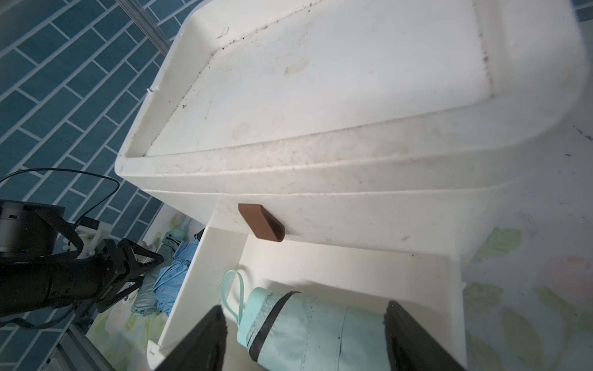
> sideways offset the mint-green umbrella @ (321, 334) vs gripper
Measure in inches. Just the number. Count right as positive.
+0.7
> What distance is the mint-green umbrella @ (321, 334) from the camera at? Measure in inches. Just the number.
6.9
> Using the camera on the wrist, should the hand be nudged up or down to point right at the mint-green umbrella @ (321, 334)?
down
